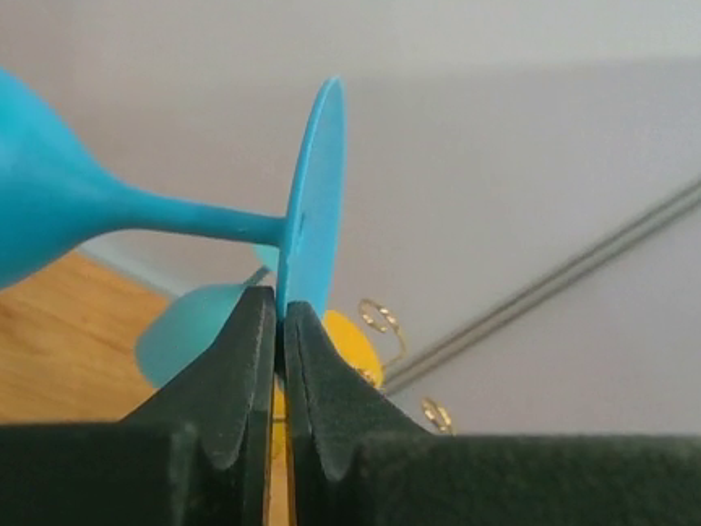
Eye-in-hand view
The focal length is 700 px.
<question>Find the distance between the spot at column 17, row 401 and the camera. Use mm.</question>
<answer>668 mm</answer>
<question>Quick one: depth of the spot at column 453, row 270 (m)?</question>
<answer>1.093 m</answer>
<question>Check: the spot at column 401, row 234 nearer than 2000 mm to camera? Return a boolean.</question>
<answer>True</answer>
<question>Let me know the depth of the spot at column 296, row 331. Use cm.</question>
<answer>12.3 cm</answer>
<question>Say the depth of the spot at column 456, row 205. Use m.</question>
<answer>0.990 m</answer>
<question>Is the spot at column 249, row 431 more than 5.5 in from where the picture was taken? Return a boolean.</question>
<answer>False</answer>
